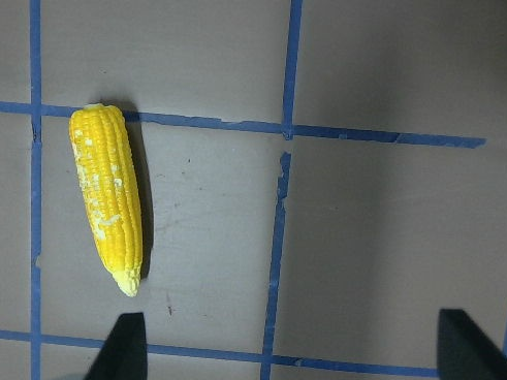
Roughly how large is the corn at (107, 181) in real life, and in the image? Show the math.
Physical size ≈ 18.1 cm
Endpoints: (92, 104), (130, 295)
Size in pixels = √((130 − 92)² + (295 − 104)²) = 195 px
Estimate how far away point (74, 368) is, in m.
0.494
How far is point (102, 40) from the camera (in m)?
0.436
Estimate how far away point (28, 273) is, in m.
0.477
